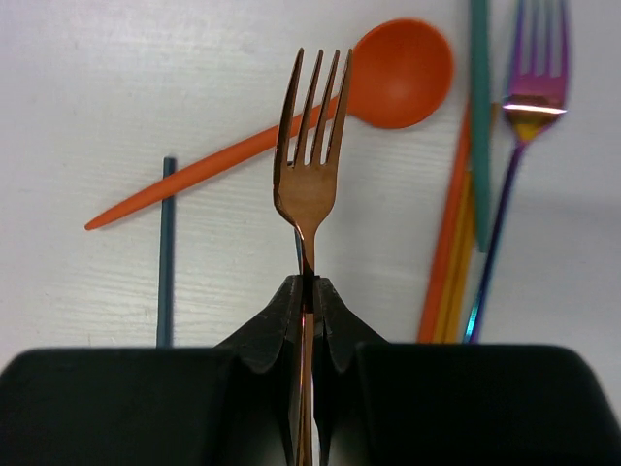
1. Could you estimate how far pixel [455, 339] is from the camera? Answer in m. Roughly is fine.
0.19
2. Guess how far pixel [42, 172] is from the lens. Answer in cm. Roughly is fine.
18
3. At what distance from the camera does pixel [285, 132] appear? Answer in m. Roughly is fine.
0.14
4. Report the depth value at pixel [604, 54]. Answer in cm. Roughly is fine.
16
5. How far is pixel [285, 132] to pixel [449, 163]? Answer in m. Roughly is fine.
0.08
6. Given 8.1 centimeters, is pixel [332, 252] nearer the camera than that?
Nope.
